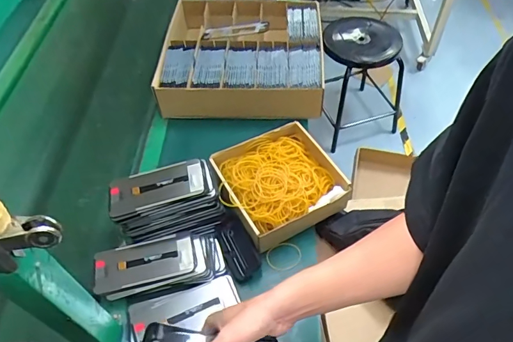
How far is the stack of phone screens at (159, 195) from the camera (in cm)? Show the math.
Edges: (109, 215), (218, 187)
Actual span ≈ 19.3 cm
Span in pixels = √((218 − 109)² + (215 − 187)²) = 113 px
Focal length ≈ 410 px
Depth = focal length × actual span / span in pixels = 410 × 19.3 / 113 = 70.0 cm
